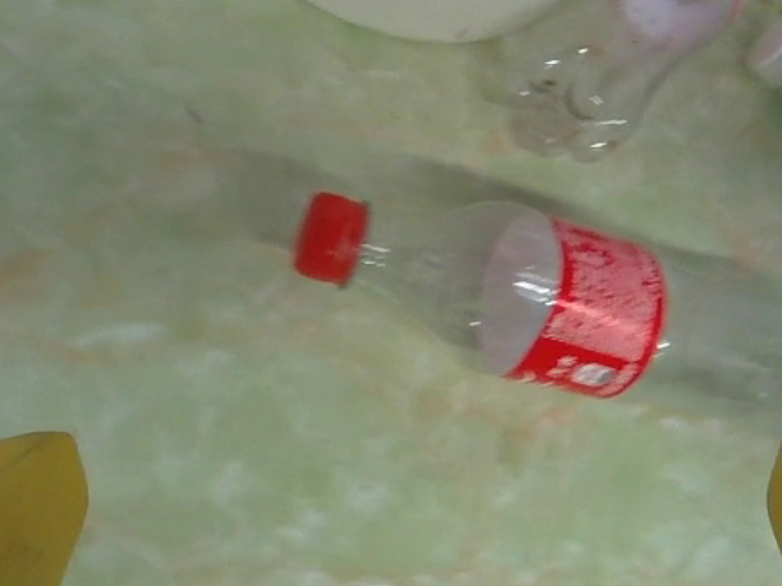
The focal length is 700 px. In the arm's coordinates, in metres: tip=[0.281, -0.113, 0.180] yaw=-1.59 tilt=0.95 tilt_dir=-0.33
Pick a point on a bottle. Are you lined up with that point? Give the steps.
Bottle: at (545, 300)
Where the gripper would land if it went straight down: (238, 459)
Gap right in the picture ≈ 0.087 m
Gap up in the picture ≈ 0.052 m
Picture right, in the arm's axes = (cos(yaw), sin(yaw)) = (cos(-1.59), sin(-1.59)) = (-0.019, -1.000)
Picture up, in the arm's axes = (-sin(yaw), cos(yaw)) = (1.000, -0.019)
Move = gap right × picture right + gap up × picture up = 0.087 × (-0.019, -1.000) + 0.052 × (1.000, -0.019) = (0.050, -0.088) m
Target = tip + move = (0.281, -0.113) + (0.050, -0.088) = (0.331, -0.201) m
Length of the move = √(0.050² + (-0.088)²) = 0.101 m
Lined up (within 0.02 m)? 0.101 ≥ 0.02, so no
